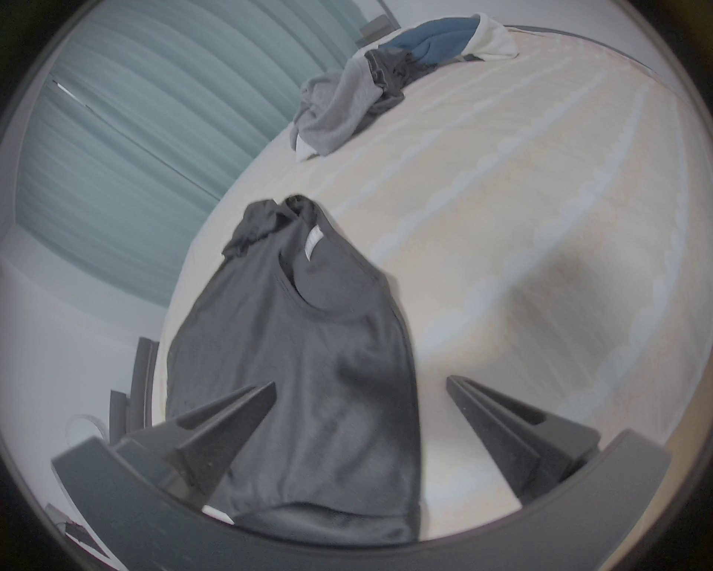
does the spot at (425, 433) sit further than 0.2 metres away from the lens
no
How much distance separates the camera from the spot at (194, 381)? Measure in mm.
Estimated at 244 millimetres.
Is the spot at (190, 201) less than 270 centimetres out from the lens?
yes
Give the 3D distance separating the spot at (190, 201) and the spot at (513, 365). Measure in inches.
74.1 inches
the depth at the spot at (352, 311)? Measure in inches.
Close to 5.3 inches.
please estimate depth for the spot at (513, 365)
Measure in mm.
The depth is 73 millimetres.
